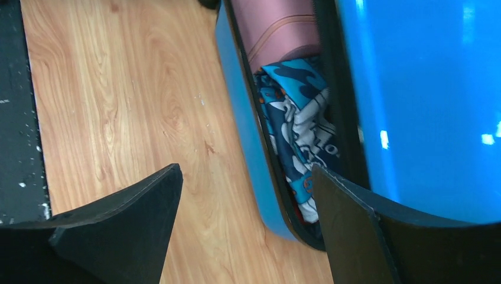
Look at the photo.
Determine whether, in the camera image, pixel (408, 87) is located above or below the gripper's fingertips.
above
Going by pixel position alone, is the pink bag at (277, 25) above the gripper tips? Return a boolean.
true
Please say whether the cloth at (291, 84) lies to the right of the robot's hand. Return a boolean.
true
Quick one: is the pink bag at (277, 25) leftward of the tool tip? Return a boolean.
false
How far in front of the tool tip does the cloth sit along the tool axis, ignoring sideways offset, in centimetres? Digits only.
14.3
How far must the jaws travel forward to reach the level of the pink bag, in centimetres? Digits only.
20.6
